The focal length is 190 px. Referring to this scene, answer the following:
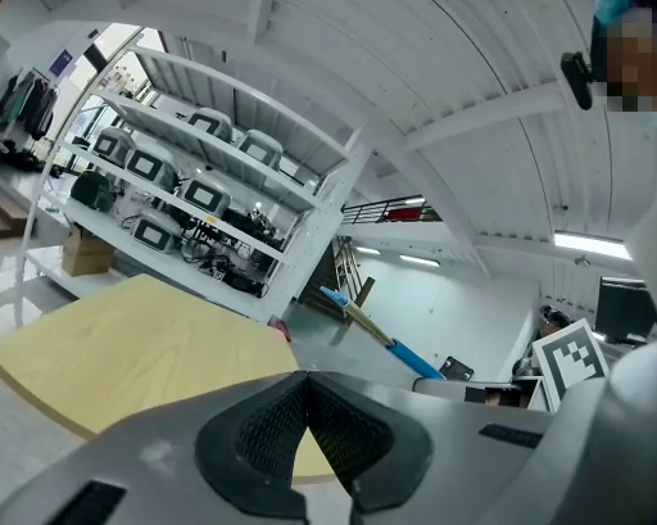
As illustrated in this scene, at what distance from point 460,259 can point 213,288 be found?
15.848 ft

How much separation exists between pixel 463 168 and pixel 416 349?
353.9cm

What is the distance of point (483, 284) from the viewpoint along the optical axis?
11.680ft

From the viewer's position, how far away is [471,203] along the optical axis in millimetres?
2392

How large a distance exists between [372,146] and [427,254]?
12.148ft

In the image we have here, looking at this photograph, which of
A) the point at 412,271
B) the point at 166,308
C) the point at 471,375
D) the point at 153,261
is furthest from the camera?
the point at 412,271

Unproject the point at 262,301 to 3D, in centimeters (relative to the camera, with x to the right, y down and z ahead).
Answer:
(-51.9, 30.3, 145.2)

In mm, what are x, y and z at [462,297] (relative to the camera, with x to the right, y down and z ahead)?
(2885, 690, 3780)

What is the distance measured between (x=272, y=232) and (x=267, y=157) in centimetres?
54.2

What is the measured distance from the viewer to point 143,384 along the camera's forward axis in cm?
18.7

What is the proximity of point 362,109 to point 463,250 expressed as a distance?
331.9cm

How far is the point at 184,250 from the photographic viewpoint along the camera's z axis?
4.285 ft

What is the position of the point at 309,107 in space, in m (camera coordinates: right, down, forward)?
(-0.425, -4.629, 4.983)

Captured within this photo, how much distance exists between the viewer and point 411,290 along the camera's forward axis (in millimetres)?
4860

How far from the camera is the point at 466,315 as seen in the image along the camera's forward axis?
3.523m

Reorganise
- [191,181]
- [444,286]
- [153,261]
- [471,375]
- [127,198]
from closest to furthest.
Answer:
[153,261]
[191,181]
[127,198]
[471,375]
[444,286]

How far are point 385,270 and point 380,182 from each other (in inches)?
131.83

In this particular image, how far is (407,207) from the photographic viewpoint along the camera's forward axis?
5.216m

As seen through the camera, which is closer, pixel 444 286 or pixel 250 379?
pixel 250 379

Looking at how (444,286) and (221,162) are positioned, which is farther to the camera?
(444,286)

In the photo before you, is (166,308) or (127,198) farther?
(127,198)

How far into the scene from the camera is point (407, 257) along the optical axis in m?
5.082

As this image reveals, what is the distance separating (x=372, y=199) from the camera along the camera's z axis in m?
6.963
